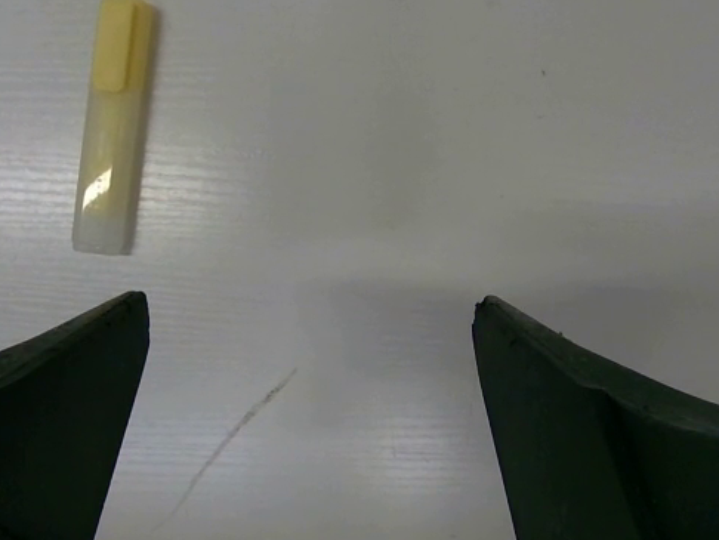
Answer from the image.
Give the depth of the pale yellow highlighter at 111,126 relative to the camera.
Roughly 25.2 cm.
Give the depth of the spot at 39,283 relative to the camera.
Roughly 27.0 cm.
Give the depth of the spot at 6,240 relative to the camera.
Roughly 26.7 cm.
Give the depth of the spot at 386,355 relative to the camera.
Roughly 27.8 cm.
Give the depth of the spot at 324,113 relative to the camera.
Roughly 26.7 cm.
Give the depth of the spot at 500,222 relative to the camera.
Roughly 27.4 cm.
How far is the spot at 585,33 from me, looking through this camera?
26.7 cm, roughly.
